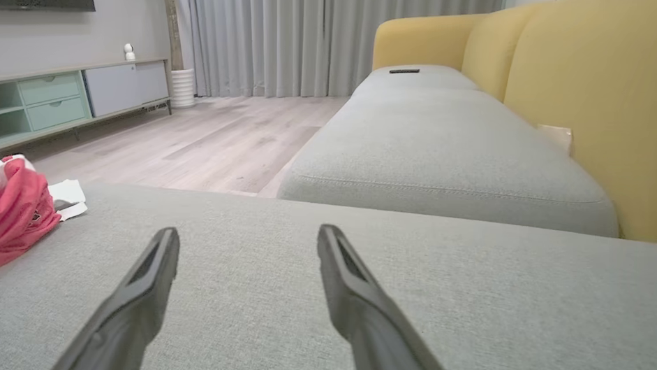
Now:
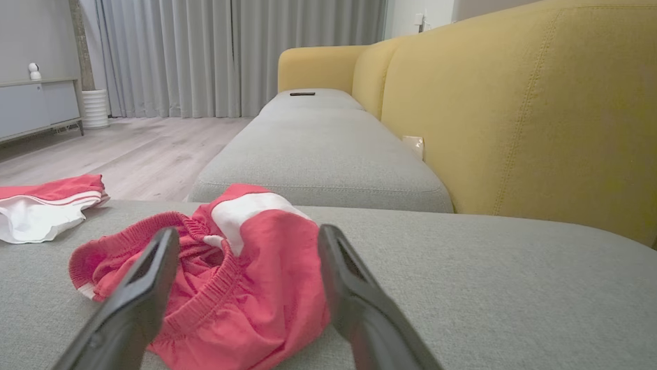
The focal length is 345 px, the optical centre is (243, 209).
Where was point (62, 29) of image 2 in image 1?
[155, 9]
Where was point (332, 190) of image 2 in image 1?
[458, 193]
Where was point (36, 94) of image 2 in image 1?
[130, 74]
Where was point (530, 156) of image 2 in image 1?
out of view
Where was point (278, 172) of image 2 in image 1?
[388, 167]
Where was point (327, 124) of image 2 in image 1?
[441, 108]
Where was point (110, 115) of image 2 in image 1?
[196, 94]
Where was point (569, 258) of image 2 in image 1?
out of view
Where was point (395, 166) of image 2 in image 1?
[541, 166]
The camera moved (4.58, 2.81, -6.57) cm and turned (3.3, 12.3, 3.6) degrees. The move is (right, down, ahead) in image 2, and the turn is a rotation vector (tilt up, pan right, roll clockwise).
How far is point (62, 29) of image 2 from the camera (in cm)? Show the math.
Match in image 1: (155, 9)
Lens distortion: small
Without the rotation = (155, 9) rotated by (-3.3, -12.3, -3.6) degrees = (62, 28)
Disparity in y = 28 − 29 = -1 px, too small to triangulate
Depth ≈ 328.8 cm
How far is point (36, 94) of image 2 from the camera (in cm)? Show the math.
Match in image 1: (130, 74)
Lens distortion: small
Without the rotation = (130, 74) rotated by (-3.3, -12.3, -3.6) degrees = (35, 94)
Disparity in x = 35 − 36 = -1 px, too small to triangulate
Depth ≈ 257.9 cm
